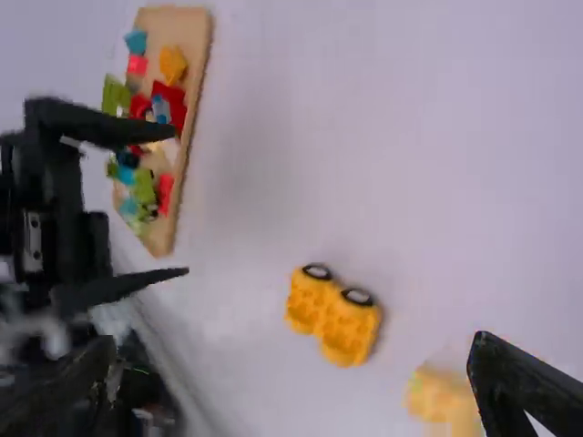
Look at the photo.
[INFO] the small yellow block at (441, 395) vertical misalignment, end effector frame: 13.6 centimetres down
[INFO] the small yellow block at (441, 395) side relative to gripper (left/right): right
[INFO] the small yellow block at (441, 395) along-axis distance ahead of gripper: 9.4 centimetres
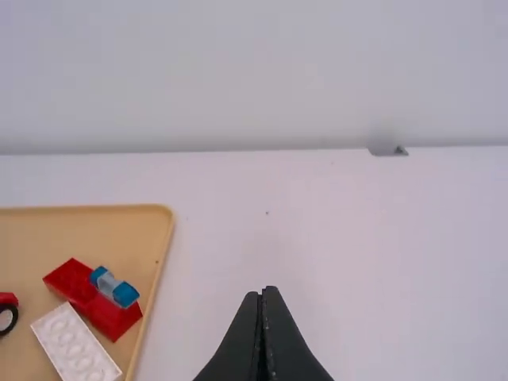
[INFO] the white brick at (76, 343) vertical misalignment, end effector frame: 14.4 centimetres down
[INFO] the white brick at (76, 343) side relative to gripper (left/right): left
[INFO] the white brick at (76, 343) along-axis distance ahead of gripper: 9.8 centimetres
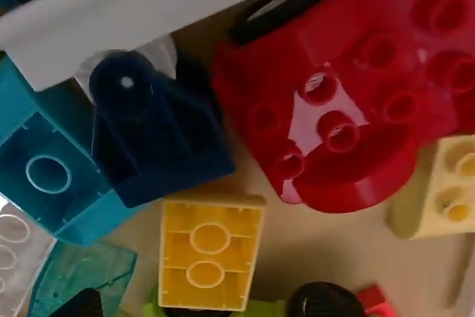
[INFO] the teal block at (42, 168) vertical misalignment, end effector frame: 3.0 centimetres up
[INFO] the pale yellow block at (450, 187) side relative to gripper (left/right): right
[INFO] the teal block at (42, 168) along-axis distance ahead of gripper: 2.2 centimetres
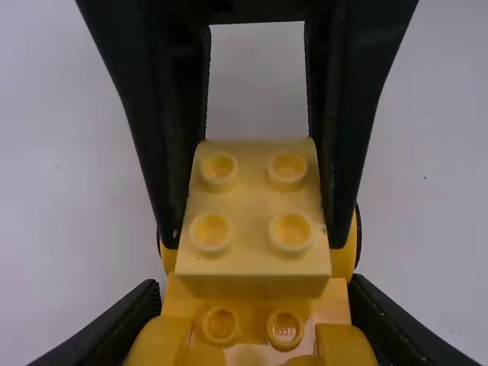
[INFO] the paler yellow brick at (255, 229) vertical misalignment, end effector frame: 3.2 centimetres up
